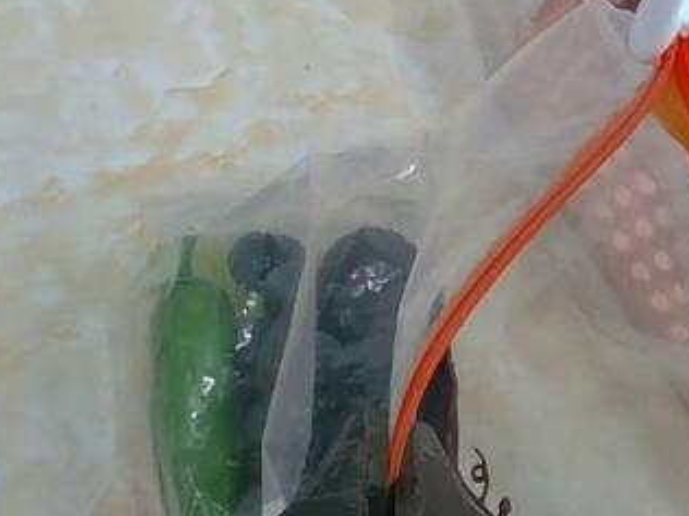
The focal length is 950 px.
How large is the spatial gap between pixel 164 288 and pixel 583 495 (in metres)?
0.189

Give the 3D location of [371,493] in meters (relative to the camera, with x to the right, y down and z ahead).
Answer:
(0.003, 0.028, 0.109)

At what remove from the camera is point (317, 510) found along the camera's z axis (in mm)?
102

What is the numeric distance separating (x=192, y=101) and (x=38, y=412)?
12.9cm

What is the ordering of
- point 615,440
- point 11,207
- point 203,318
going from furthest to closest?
1. point 615,440
2. point 11,207
3. point 203,318

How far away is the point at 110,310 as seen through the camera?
0.329 meters

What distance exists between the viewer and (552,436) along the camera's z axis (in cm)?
37.0

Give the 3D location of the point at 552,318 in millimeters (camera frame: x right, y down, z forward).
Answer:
(86, 25, 386)

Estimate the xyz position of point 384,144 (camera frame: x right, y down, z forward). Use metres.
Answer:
(0.017, -0.045, 0.383)

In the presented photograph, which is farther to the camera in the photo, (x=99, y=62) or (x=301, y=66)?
(x=301, y=66)

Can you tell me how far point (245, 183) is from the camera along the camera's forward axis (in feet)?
1.178

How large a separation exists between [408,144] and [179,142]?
0.092 metres

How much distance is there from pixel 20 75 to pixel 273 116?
92 mm

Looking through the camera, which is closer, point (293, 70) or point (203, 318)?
point (203, 318)

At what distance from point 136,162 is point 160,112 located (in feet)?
0.073

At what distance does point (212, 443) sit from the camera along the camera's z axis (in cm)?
25.6

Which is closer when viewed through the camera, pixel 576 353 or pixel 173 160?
pixel 173 160

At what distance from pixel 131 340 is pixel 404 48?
0.555 feet

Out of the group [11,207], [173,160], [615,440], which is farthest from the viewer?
[615,440]

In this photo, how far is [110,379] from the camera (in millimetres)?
321

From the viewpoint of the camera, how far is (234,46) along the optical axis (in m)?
0.375

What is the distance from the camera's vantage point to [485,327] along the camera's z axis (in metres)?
0.375

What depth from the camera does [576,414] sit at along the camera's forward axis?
1.234 feet
